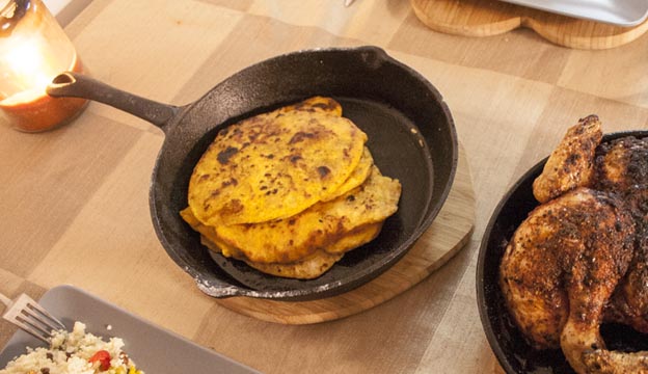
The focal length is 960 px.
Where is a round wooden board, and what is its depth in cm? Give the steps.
Pixel: (392, 278)
Endpoints: (250, 316), (473, 216)
Span in pixels = sqrt((473 - 250)^2 + (316 - 216)^2) = 244 px
Real span ≈ 20.6 cm
Distance from the camera = focal length * real span / span in pixels = 960 * 20.6 / 244 = 81.0 cm
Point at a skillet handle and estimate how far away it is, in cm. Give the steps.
Pixel: (110, 98)
Endpoints: (52, 80), (173, 115)
Span in pixels = sqrt((173 - 52)^2 + (115 - 80)^2) = 126 px
Real span ≈ 11.7 cm
Distance from the camera = focal length * real span / span in pixels = 960 * 11.7 / 126 = 89.1 cm
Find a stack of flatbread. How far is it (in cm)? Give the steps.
Pixel: (289, 190)
Endpoints: (181, 213), (397, 180)
Span in pixels = sqrt((397 - 181)^2 + (213 - 180)^2) = 219 px
Real span ≈ 18.6 cm
Distance from the camera = focal length * real span / span in pixels = 960 * 18.6 / 219 = 81.5 cm
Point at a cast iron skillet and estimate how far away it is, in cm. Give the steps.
Pixel: (269, 87)
Endpoints: (51, 94), (456, 147)
Span in pixels = sqrt((456 - 51)^2 + (147 - 94)^2) = 408 px
Real span ≈ 37.3 cm
Distance from the camera = focal length * real span / span in pixels = 960 * 37.3 / 408 = 87.8 cm
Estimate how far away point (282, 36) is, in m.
1.07
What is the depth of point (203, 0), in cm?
113.7
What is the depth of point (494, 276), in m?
0.71
